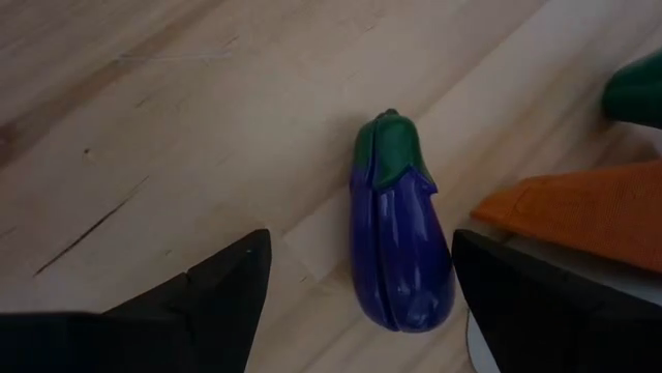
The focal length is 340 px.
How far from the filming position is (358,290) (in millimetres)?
102

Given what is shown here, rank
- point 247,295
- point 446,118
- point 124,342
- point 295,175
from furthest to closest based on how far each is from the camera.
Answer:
point 446,118 > point 295,175 > point 247,295 > point 124,342

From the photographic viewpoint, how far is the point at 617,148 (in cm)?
18.3

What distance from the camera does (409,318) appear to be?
97mm

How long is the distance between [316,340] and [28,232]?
90mm

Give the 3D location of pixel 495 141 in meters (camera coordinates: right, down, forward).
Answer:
(0.070, -0.021, 0.143)

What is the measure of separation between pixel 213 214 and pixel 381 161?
2.02 inches

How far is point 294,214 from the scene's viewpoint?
0.109 metres

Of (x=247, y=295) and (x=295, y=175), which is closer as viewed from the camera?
(x=247, y=295)

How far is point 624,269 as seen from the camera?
0.112 metres

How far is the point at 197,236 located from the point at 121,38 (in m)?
0.055

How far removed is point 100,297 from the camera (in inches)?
3.52

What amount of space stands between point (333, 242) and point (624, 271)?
3.88 inches

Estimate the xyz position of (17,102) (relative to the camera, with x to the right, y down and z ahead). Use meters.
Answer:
(-0.072, -0.020, 0.076)

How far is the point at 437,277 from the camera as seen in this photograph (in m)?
0.097

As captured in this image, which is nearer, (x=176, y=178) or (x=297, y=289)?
(x=176, y=178)

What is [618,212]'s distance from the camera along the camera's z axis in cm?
10.9

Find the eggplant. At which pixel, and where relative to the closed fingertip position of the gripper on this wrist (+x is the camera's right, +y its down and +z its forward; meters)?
[398, 228], offset (0.008, -0.008, -0.016)
